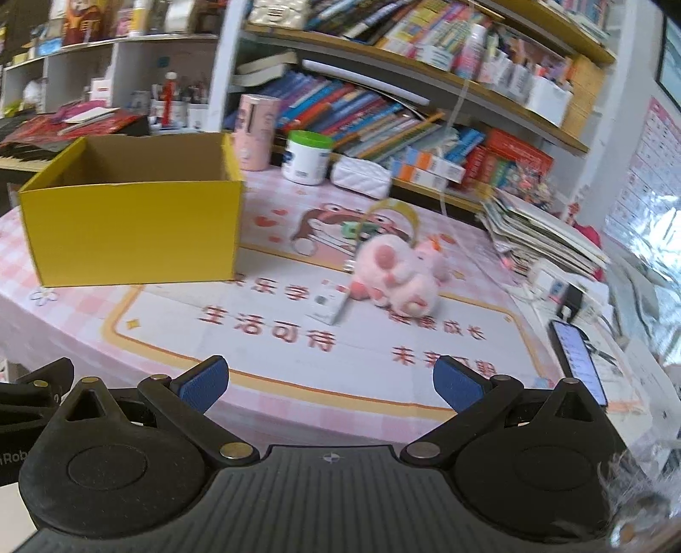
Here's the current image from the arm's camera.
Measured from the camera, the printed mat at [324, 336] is 0.312 m away.
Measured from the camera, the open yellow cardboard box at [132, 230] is 0.257 m away.
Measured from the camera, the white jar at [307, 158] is 0.594 m away.
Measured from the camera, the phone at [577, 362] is 0.338 m away.
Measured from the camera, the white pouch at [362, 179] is 0.630 m away.
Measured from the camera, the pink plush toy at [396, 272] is 0.332 m away.
